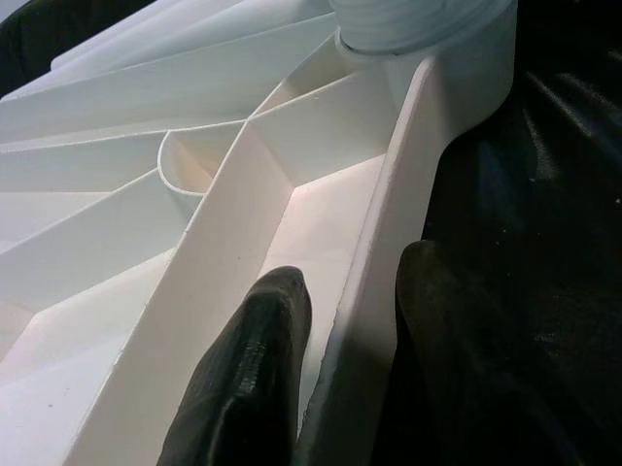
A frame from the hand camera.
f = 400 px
- How far back from the lens is point [353, 54]? Reply in plain English.
- The distance between the lens and point [353, 54] is 13.2 centimeters.
- From point [65, 220], how far is point [353, 54]? Reply in plain English.
- The distance of point [65, 220] from point [353, 54] is about 13.9 centimeters.
- Quick check: how far is point [45, 347] from point [513, 286]? Reply in plain English.
- The distance separating point [45, 347] and point [513, 286] is roughly 20.1 centimeters.
- Give me the depth of point [385, 349]. Reply in plain English.
- Looking through the camera, point [385, 349] is about 9.3 centimeters away.
- I'd like the distance from the camera to point [513, 286]. Reply in plain English.
- The scene depth at point [513, 286] is 9.9 centimeters.
- Okay, point [444, 36] versus point [45, 347]: which one's closer to the camera? Reply in plain English.
- When point [444, 36] and point [45, 347] are compared by distance to the camera, the closer is point [444, 36].
- Tell me how far into the scene point [434, 24] sits, measured from the camera. Reply in plain English.
- The depth of point [434, 24] is 11.5 centimeters.
- In this picture, how far from the camera is point [65, 220]? Reply in plain English.
- From the viewpoint of this photo, point [65, 220] is 17.2 centimeters away.
